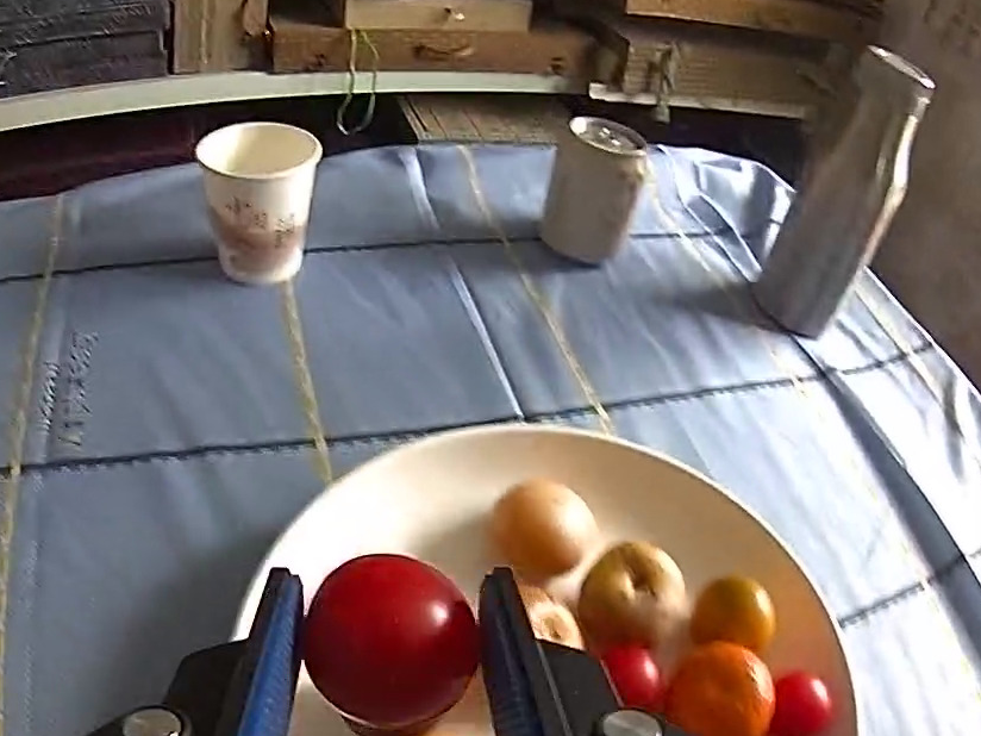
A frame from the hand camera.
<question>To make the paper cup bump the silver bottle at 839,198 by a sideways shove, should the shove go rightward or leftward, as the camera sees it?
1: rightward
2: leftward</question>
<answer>1: rightward</answer>
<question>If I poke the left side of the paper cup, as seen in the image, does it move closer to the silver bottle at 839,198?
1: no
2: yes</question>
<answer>2: yes</answer>
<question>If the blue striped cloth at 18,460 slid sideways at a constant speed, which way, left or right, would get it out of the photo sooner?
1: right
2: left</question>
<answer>2: left</answer>
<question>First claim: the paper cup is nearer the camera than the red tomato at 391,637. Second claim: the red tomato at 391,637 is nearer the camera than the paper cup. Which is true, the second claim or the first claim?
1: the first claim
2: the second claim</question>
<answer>2: the second claim</answer>
